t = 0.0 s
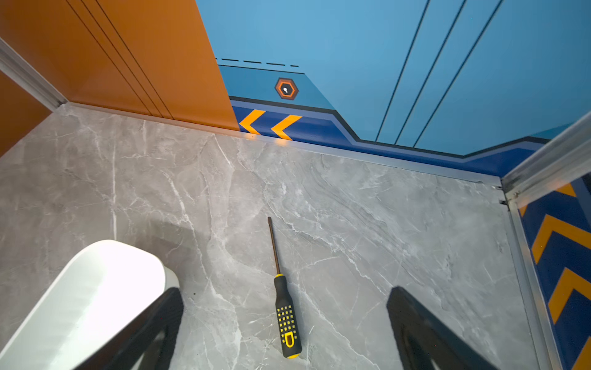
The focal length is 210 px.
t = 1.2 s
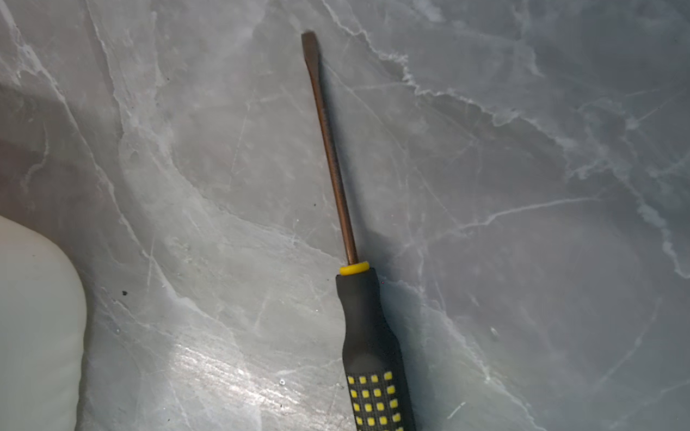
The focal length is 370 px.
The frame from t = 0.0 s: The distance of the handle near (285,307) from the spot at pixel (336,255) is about 111 mm.
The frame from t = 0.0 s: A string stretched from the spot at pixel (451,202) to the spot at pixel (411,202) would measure 70 mm.
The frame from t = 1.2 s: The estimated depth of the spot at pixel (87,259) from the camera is 210 mm.
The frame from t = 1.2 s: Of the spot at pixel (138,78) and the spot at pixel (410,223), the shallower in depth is the spot at pixel (410,223).
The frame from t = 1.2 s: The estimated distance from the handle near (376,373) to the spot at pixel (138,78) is 179 mm.
